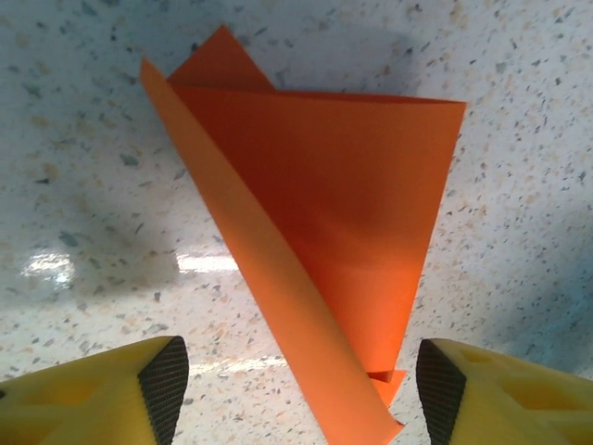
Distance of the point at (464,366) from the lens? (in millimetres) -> About 71 millimetres.
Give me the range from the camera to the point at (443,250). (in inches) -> About 5.6 inches.
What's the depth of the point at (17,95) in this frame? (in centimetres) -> About 7.7 centimetres.
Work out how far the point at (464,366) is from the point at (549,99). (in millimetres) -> About 107 millimetres.
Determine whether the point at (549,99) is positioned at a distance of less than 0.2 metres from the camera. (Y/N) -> Y.
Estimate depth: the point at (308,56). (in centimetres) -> About 9.3 centimetres.
